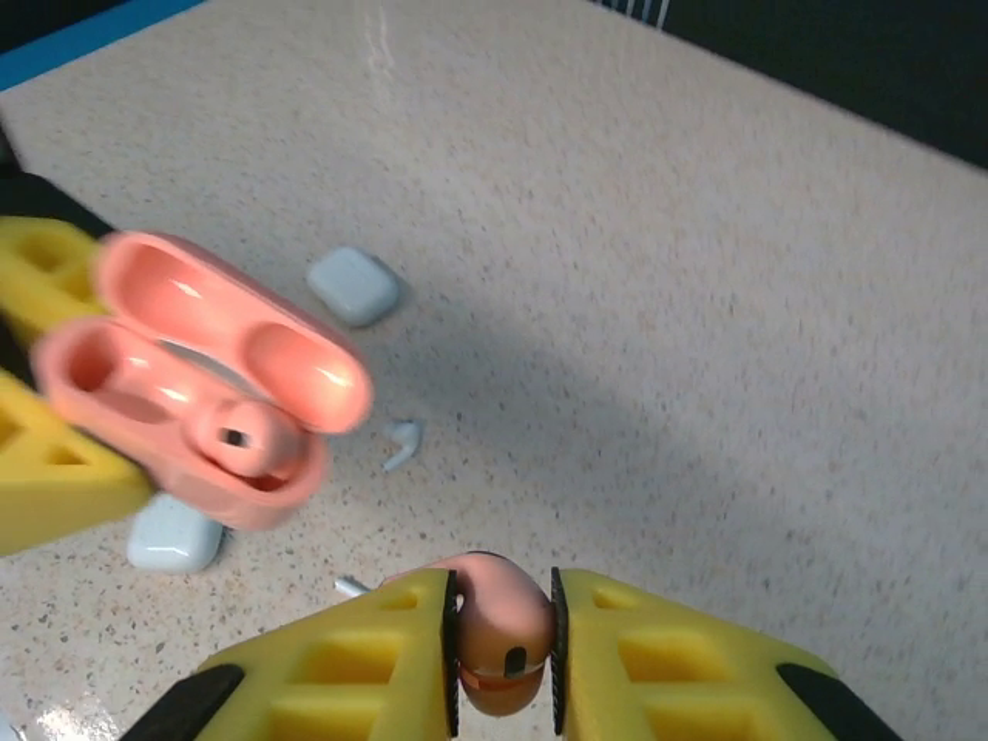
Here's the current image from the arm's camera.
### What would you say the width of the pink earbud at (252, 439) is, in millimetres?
15 mm

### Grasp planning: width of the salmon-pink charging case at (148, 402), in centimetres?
5.5 cm

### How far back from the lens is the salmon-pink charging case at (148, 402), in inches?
4.9 in

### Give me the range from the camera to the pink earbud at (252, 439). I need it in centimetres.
11.6 cm

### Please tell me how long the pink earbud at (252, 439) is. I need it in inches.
0.8 in

